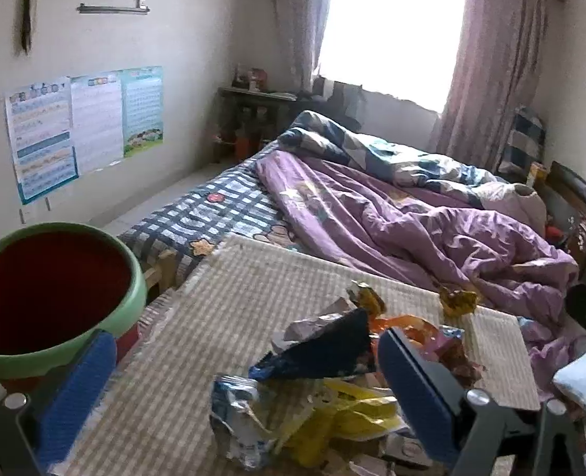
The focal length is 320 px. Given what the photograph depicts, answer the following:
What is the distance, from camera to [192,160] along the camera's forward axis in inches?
100.03

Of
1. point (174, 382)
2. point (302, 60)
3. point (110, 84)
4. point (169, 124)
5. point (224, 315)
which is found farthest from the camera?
point (302, 60)

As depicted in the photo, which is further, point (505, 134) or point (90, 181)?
point (505, 134)

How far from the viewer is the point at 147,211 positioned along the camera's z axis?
6.581ft

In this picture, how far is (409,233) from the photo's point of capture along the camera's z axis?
1.082 metres

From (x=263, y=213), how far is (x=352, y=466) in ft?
3.740

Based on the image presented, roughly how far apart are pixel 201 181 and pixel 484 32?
272.9 cm

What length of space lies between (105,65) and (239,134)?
155.4cm

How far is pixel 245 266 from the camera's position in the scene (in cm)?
45.5

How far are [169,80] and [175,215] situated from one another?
1.348 m

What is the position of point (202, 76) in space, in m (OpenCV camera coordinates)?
(-0.684, -1.296, 2.273)

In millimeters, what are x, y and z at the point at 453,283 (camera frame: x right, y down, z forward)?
(554, 151, 1003)

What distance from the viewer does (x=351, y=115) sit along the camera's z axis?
267.3 cm

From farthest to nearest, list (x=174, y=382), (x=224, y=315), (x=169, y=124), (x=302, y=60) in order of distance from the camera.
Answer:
(x=302, y=60) → (x=169, y=124) → (x=224, y=315) → (x=174, y=382)

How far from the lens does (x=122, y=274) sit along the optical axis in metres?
0.348

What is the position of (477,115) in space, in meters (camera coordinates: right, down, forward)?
(1.600, -1.020, 2.274)

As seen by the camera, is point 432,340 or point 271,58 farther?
point 271,58

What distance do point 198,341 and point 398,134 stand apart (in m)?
2.776

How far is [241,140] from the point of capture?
2.813 m

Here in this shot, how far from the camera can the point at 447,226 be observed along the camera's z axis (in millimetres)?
1172

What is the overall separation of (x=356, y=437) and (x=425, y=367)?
7.05 inches

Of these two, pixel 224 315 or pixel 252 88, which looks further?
pixel 252 88

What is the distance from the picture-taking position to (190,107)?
2.268 meters
